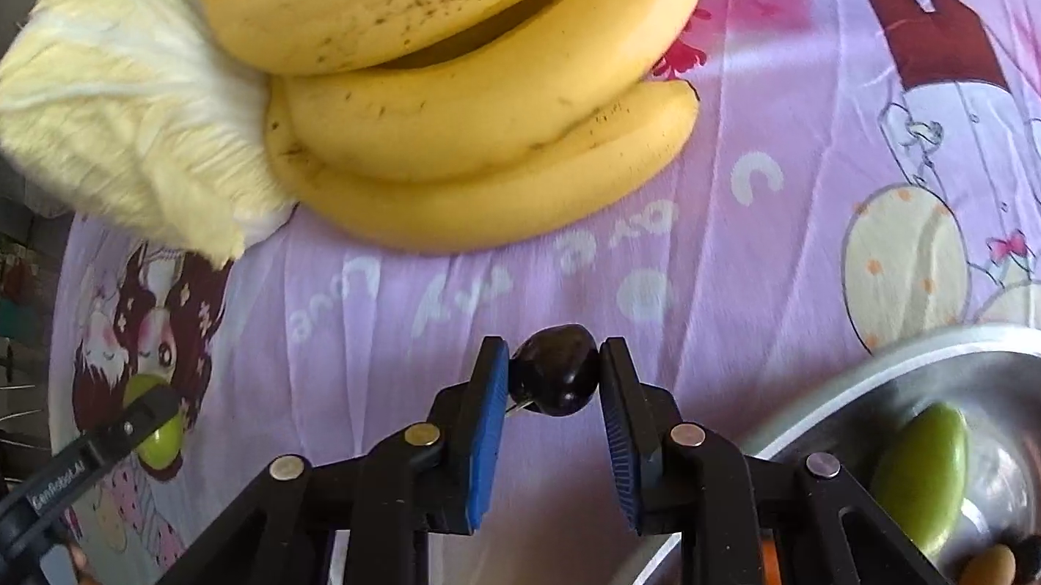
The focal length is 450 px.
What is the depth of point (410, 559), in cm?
4.9
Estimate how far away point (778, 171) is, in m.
0.148
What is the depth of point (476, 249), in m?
0.168
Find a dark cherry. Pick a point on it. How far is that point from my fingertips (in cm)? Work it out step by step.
Where the fingertips would meet: pixel (552, 355), depth ≈ 12.9 cm
Dark cherry: pixel (554, 374), depth ≈ 11.2 cm
Forward = object depth - fingertip depth = 11.2 - 12.9 = -1.7 cm
Right of the fingertips ≈ 0.0 cm
Down from the fingertips ≈ 0.0 cm
Total distance = sqrt(forward^2 + right^2 + down^2) = sqrt((-1.7)^2 + 0.0^2 + 0.0^2) = 1.7 cm
